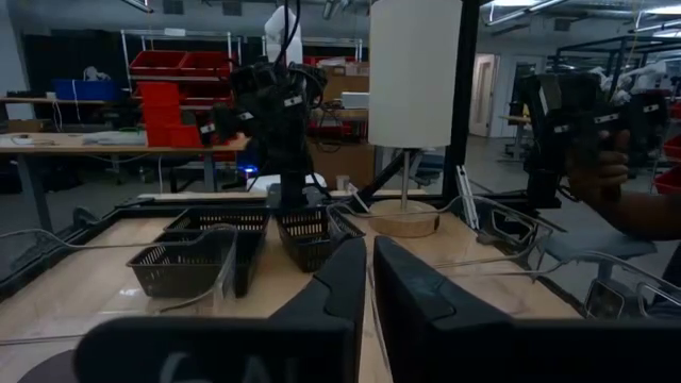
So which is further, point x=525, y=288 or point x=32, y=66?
Point x=32, y=66.
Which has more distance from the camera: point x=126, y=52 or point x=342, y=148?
Point x=126, y=52.
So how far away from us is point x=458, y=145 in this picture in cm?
76.7 cm.
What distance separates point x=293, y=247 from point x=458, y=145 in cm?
44.5 cm.
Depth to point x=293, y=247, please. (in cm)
54.9 cm.
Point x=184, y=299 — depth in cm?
45.6 cm.
